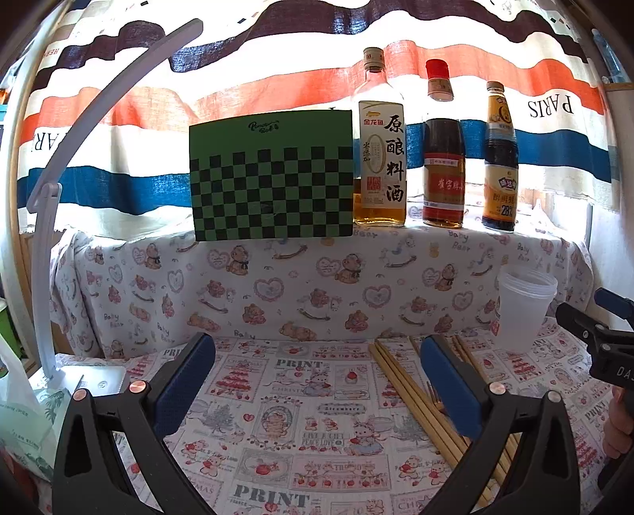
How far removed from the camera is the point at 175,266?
0.282 m

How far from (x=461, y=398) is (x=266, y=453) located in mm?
163

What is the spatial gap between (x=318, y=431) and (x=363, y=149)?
11.94 inches

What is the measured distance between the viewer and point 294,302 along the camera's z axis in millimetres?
296

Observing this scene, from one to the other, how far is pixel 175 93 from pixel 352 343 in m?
0.423

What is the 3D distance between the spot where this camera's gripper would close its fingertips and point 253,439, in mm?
129

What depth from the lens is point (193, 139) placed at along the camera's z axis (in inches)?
8.30

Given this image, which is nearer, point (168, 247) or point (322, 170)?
point (322, 170)

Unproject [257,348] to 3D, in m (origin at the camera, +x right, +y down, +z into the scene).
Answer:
(-0.075, 0.108, 0.296)

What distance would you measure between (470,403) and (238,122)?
27.2 centimetres

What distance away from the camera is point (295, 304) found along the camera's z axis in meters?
0.297

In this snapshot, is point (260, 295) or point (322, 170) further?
point (260, 295)

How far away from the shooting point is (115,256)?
0.917 feet

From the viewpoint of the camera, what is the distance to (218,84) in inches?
9.64

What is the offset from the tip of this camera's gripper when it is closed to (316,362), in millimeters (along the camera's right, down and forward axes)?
(1, 80, 139)

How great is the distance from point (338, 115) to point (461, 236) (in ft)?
0.678

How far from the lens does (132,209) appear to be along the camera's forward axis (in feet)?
0.927

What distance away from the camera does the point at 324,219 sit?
24.3 cm

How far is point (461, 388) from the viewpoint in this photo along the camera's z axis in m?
0.065

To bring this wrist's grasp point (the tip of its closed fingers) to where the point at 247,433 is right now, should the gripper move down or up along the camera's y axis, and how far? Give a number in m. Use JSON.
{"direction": "down", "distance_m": 0.112}

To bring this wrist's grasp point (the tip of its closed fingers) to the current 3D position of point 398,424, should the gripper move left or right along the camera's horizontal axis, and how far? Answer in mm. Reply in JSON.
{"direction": "right", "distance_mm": 74}

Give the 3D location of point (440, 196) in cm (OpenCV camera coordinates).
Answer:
(16.8, -9.1, 28.6)

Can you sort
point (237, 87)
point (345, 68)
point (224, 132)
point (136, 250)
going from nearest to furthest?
point (224, 132) < point (237, 87) < point (136, 250) < point (345, 68)

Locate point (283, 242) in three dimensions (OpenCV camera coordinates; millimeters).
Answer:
(-36, -25, 271)

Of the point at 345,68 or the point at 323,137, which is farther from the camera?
the point at 345,68

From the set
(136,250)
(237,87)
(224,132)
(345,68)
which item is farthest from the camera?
(345,68)

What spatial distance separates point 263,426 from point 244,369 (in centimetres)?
8.6
